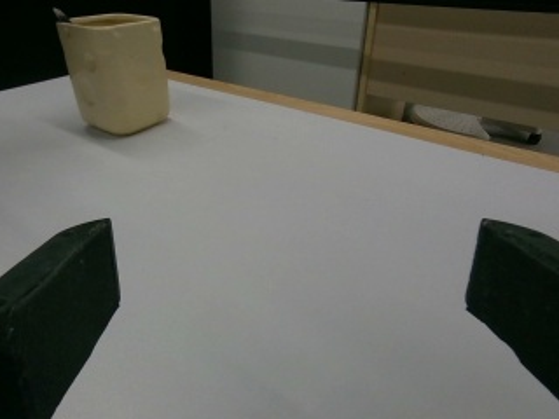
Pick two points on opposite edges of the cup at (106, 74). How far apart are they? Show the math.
Physical size ≈ 9.7 cm
Endpoints: (70, 79), (164, 68)
Apparent size = √((164 − 70)² + (79 − 68)²) = 95 px
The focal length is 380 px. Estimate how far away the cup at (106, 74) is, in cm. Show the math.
Distance = focal length × physical size / apparent size = 380 × 9.7 / 95 = 38.8 cm
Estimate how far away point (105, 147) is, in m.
0.388
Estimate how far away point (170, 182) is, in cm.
32.7
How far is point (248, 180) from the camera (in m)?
0.330
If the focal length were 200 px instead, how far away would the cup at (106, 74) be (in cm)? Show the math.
Distance = focal length × physical size / apparent size = 200 × 9.7 / 95 = 20.4 cm
